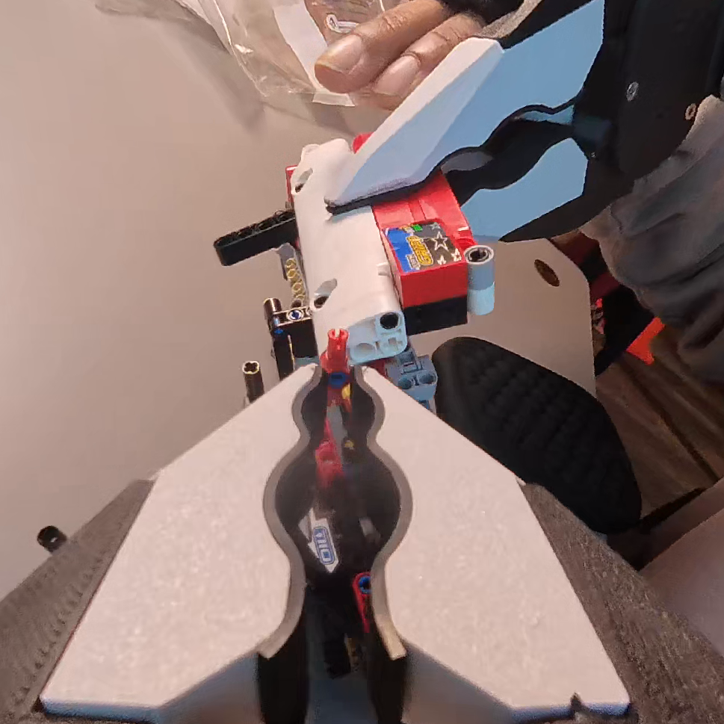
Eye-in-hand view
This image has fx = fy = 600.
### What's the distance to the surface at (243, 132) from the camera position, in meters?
0.448

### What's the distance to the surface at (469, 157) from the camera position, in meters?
0.224

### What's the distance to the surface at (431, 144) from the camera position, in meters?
0.185

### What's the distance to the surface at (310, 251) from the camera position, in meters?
0.183

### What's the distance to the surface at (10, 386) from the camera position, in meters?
0.228

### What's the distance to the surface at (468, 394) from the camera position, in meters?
0.381

